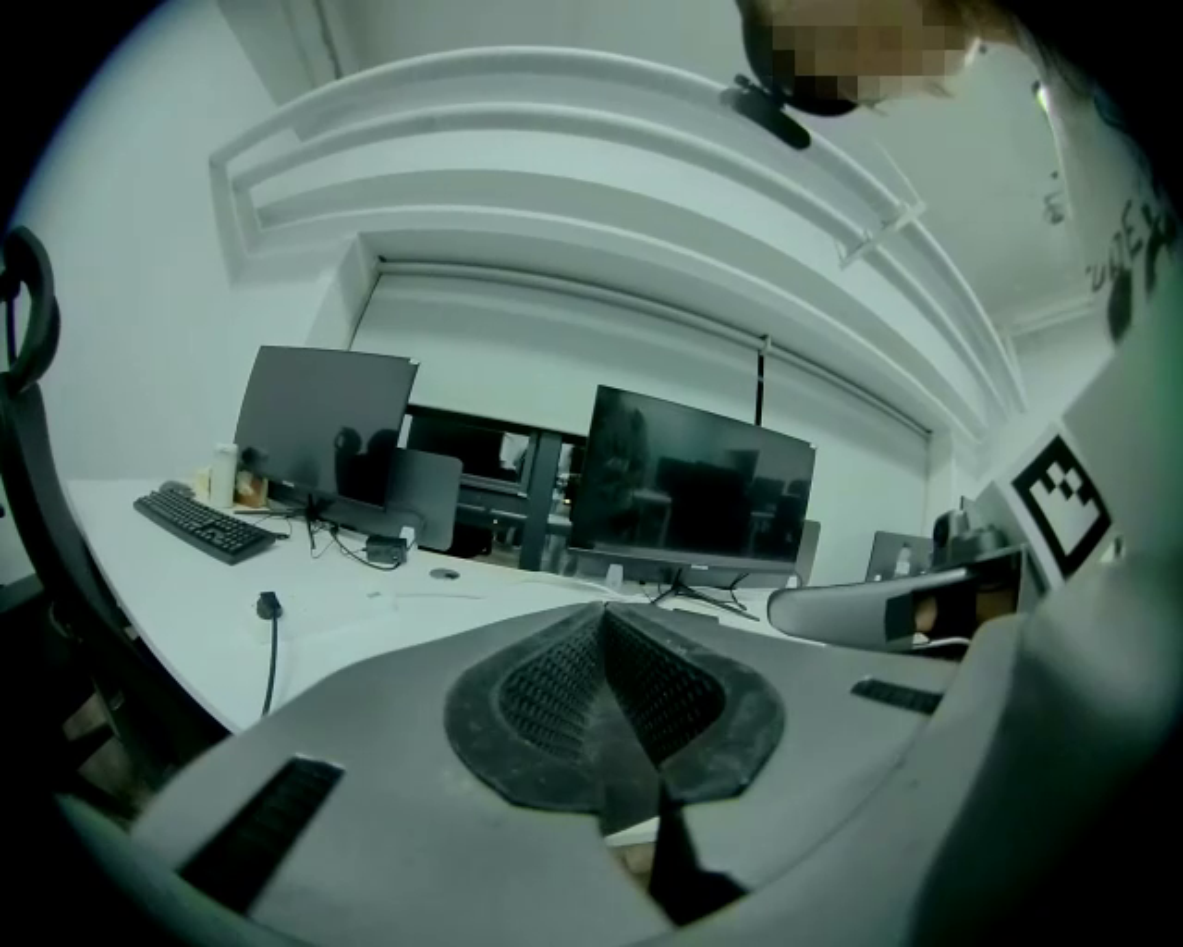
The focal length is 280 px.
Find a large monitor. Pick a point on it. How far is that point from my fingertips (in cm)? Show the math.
Where the fingertips would meet: at (614, 598), depth ≈ 11.0 cm
Large monitor: at (688, 489), depth ≈ 58.5 cm
Ahead = object depth - fingertip depth = 58.5 - 11.0 = 47.5 cm
Right of the fingertips ≈ 19.4 cm
Down from the fingertips ≈ -1.3 cm
Straight-line distance = sqrt(ahead^2 + right^2 + down^2) = sqrt(47.5^2 + 19.4^2 + (-1.3)^2) = 51.3 cm
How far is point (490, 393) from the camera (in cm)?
93.4
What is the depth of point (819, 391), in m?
1.135
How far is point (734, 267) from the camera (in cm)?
89.1
